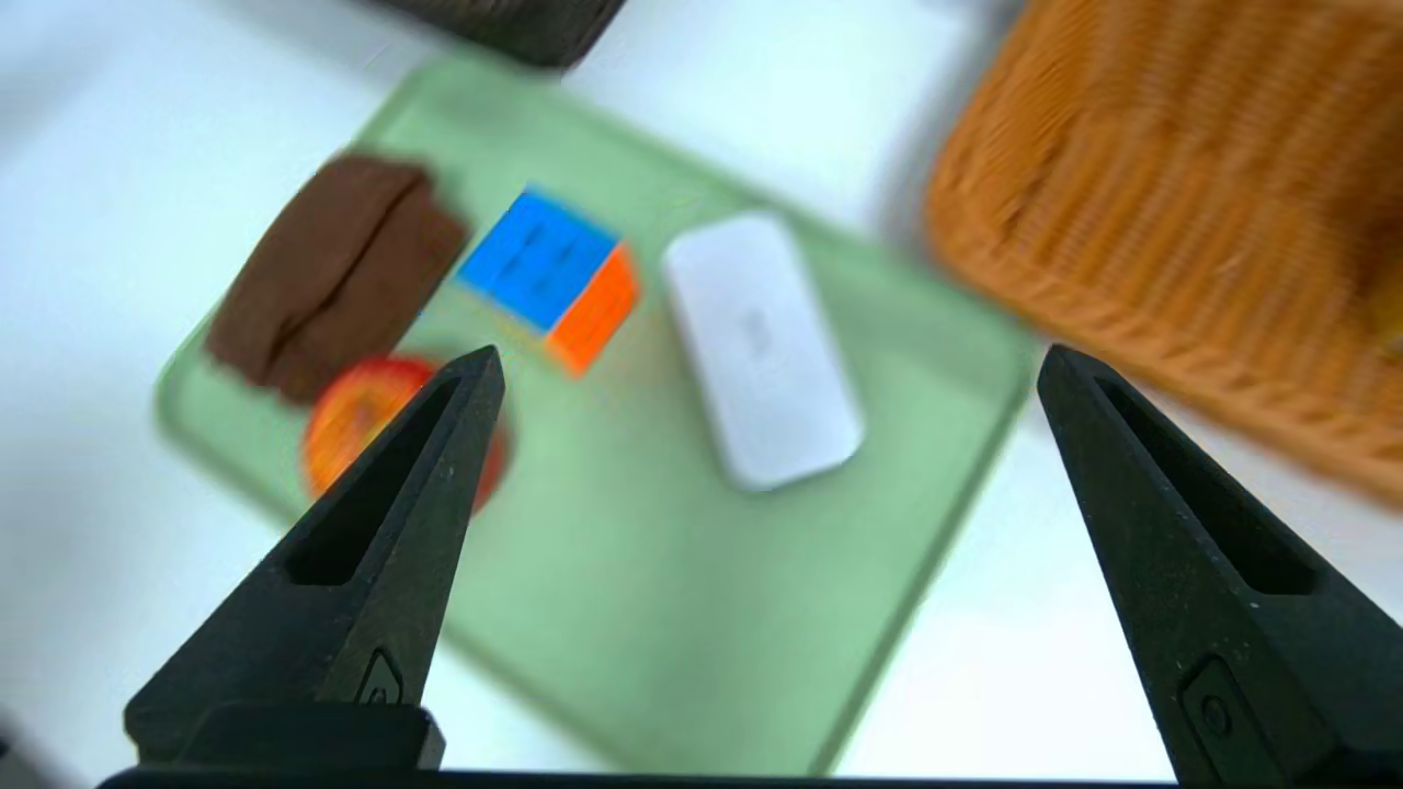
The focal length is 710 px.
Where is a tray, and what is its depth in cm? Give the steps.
Location: (684, 606)
Edge pixels: (494, 670), (733, 181)
Size in the image = √((733 - 494)² + (670 - 181)²) = 544 px
Physical size ≈ 26.7 cm
Depth = focal length · physical size / size in the image = 710 · 26.7 / 544 = 34.8 cm
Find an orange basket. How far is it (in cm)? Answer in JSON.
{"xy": [1166, 193], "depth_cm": 35.2}
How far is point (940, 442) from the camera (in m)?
0.330
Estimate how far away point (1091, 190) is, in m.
0.355
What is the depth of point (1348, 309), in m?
0.326
